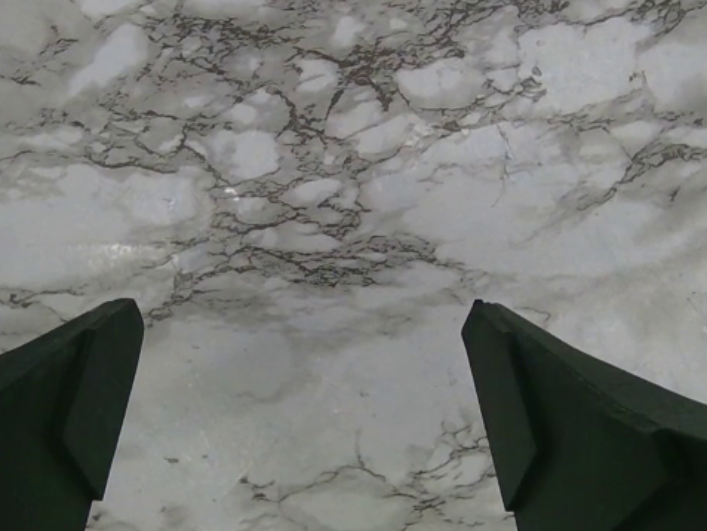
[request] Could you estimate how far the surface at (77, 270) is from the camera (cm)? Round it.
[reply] 25cm
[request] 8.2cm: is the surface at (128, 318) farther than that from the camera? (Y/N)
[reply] Y
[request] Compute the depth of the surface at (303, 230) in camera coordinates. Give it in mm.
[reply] 258mm
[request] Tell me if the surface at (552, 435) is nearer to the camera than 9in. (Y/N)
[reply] Y
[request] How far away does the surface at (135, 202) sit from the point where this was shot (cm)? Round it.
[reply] 25cm
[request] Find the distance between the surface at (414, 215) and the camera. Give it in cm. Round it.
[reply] 26cm
